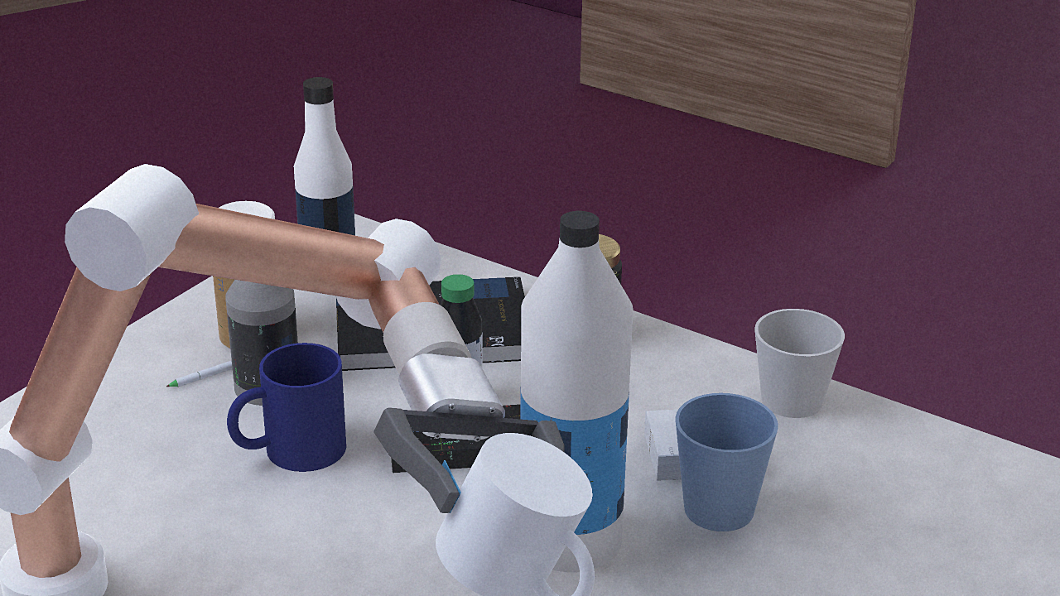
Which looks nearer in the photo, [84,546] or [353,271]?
[353,271]

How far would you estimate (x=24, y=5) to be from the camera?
4.14 m

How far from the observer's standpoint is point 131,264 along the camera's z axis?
1.12 metres

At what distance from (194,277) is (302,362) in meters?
1.56

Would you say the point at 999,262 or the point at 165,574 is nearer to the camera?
the point at 165,574

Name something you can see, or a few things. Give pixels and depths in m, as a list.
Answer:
- cup (795,373): 1.563 m

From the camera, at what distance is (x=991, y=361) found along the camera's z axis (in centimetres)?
283.3

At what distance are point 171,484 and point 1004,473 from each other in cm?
75.3

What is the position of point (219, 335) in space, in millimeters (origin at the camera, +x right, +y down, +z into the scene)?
(-315, 38, 1700)

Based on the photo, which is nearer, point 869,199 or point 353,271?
point 353,271

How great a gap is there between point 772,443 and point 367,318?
35.9 cm

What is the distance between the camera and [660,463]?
4.931 feet

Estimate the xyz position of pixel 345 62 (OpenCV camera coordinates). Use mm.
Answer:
(-427, -546, 3893)

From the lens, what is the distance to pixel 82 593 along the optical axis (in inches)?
52.82

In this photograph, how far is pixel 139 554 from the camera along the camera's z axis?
4.654ft

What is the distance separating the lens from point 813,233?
320.9 cm

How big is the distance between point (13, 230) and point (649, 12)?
4.576 feet

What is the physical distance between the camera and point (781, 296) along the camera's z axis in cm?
300.7
